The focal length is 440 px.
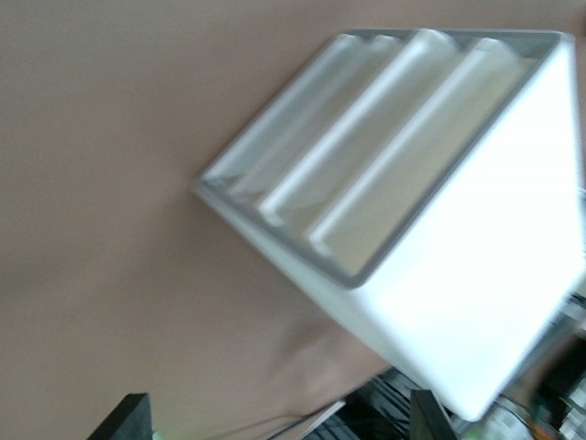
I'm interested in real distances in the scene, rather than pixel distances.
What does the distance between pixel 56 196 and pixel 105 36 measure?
0.160 meters

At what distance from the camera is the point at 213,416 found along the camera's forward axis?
661mm

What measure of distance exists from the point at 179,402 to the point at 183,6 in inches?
19.66

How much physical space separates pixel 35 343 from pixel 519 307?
51.9 cm

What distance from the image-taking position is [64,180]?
439 mm

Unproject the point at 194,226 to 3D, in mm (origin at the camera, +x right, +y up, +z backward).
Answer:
(-119, -8, -538)

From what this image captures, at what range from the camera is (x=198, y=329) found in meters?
0.591

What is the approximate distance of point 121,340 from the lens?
0.530m

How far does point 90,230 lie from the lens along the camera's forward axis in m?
0.468

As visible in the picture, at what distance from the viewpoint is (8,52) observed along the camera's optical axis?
15.05 inches

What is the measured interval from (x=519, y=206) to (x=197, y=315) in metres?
0.409

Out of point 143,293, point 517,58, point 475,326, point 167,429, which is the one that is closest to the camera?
point 517,58

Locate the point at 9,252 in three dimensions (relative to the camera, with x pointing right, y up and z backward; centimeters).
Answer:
(-27.4, -3.2, -43.1)

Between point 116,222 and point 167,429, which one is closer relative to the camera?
point 116,222

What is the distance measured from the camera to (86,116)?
16.98 inches

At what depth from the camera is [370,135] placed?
0.421 meters

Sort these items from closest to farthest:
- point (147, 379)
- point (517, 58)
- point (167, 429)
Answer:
point (517, 58) → point (147, 379) → point (167, 429)

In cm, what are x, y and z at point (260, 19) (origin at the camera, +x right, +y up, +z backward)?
(-3.7, 22.4, -50.0)

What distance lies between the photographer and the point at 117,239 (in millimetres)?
488

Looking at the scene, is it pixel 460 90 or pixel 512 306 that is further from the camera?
pixel 512 306

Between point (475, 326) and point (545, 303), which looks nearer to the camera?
point (475, 326)

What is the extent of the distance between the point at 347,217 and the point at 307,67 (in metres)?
0.267

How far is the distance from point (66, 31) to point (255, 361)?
49.3 cm
